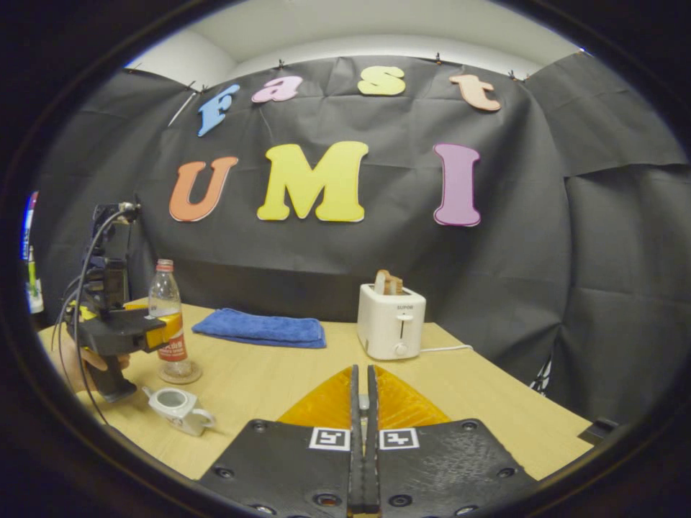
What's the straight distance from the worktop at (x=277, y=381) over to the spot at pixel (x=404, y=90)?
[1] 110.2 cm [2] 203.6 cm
1
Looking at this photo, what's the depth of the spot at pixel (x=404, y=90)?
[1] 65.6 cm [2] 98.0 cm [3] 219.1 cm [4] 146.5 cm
1
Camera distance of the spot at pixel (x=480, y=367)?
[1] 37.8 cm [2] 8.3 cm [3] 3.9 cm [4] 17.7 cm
1
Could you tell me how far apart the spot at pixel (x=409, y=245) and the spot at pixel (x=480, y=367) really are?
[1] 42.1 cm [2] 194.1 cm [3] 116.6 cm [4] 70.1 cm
1
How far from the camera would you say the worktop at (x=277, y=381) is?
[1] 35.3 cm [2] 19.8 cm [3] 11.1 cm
1
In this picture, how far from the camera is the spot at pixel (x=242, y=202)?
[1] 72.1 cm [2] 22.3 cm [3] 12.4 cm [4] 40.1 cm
1
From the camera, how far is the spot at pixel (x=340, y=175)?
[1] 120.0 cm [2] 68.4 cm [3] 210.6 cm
2
